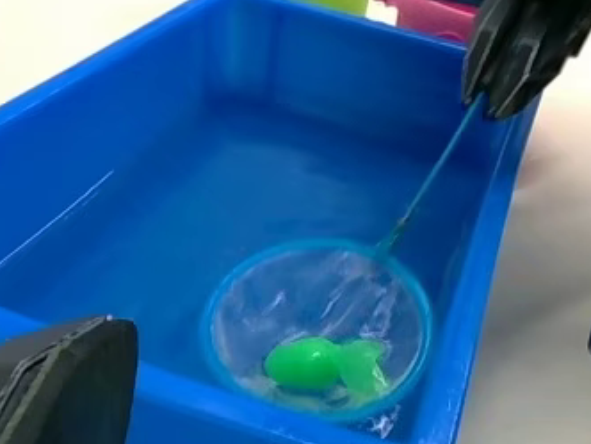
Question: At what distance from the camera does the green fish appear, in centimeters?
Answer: 21.8 centimeters.

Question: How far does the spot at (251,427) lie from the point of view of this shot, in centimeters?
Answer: Roughly 14.6 centimeters from the viewpoint.

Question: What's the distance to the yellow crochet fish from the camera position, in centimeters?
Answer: No yellow crochet fish in view, so I can't say.

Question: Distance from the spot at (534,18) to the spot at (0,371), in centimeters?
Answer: I get 24.6 centimeters.

